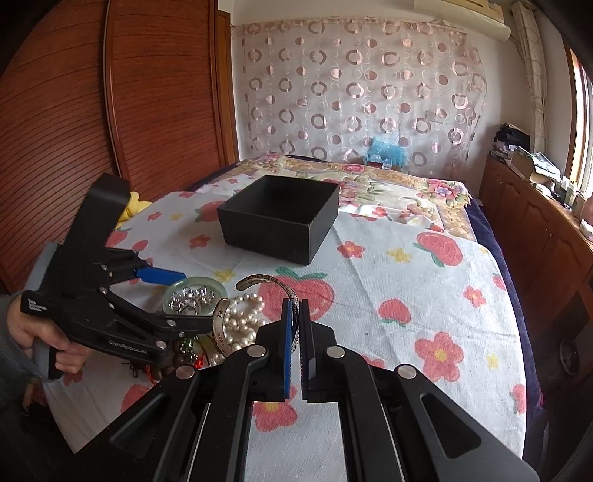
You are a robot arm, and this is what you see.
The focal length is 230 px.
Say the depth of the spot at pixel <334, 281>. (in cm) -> Approximately 25.0 cm.
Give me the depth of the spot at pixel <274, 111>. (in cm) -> Approximately 192.6 cm.
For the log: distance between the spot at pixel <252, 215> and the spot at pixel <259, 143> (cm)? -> Approximately 222.6 cm.
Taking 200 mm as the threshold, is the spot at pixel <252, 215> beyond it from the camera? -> Yes.
